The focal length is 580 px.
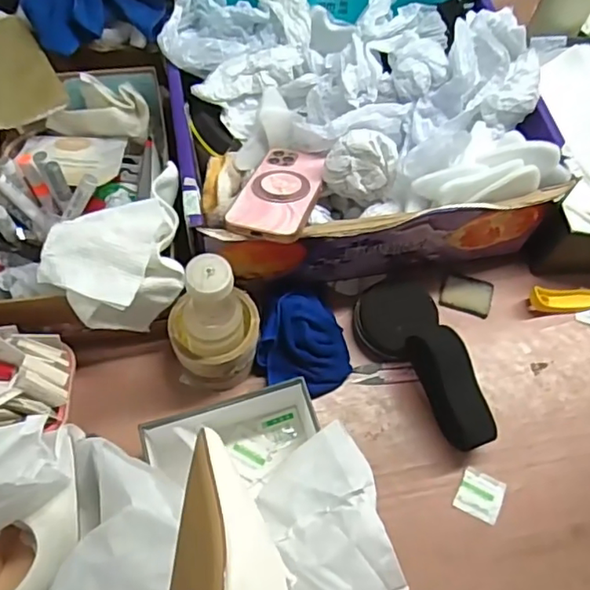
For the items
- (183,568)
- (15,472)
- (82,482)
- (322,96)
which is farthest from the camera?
(322,96)

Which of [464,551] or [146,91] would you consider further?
[146,91]

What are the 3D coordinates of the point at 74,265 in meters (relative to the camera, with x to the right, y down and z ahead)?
(-0.205, -0.027, 0.540)

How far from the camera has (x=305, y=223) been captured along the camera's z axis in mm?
562

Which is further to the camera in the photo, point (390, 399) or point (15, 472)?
point (390, 399)

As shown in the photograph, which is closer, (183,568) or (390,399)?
(183,568)

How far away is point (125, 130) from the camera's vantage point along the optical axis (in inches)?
26.39

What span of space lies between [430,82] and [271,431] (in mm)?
393

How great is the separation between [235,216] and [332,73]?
203 mm

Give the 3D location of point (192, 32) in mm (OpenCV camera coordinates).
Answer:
(-114, -292, 646)

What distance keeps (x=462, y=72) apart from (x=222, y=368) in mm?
374

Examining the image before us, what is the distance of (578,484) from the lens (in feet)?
1.984

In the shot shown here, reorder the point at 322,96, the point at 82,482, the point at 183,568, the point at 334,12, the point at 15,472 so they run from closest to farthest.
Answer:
the point at 183,568 < the point at 15,472 < the point at 82,482 < the point at 322,96 < the point at 334,12

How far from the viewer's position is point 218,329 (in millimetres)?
543

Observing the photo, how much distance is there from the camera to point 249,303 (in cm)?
57.5

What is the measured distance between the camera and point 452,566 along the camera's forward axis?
563 millimetres

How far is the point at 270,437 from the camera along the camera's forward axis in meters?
0.603

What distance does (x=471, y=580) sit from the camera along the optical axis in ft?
1.826

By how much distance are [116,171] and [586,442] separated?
59.0cm

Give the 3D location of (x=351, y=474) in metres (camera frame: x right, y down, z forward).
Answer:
(0.044, 0.142, 0.460)

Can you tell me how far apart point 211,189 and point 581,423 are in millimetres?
470

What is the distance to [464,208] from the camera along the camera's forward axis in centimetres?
58.0

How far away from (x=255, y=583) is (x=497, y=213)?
0.445 m
